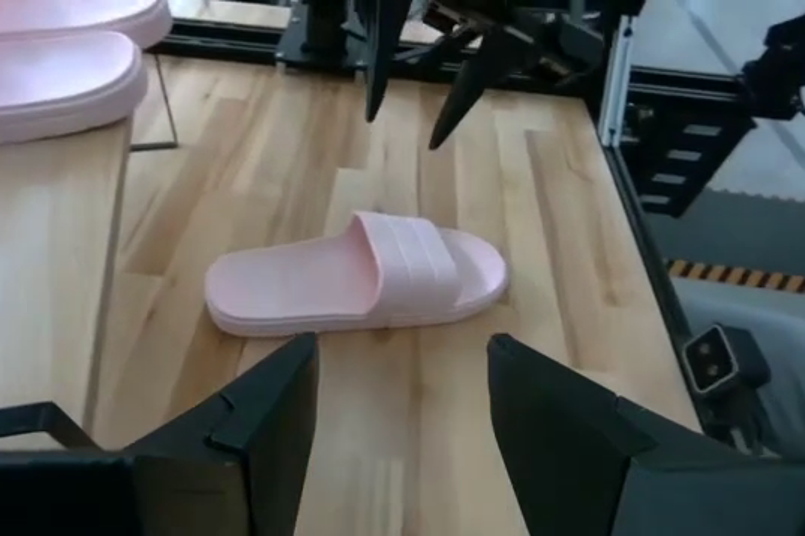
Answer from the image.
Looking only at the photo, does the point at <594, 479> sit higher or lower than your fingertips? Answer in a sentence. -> In the photo, the point at <594, 479> appears lower than the fingertips.
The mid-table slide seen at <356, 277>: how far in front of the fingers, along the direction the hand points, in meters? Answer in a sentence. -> The fingertips would draw level with the mid-table slide seen at <356, 277> after a forward move of 0.293 meters.
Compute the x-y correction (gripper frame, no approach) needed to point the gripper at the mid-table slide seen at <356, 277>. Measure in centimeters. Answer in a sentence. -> To line the gripper up with the mid-table slide seen at <356, 277> in its own frame, it should move 2.0 centimeters left and 9.0 centimeters down.
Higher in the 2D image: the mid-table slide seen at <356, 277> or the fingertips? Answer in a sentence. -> The mid-table slide seen at <356, 277> is higher in the 2D image.
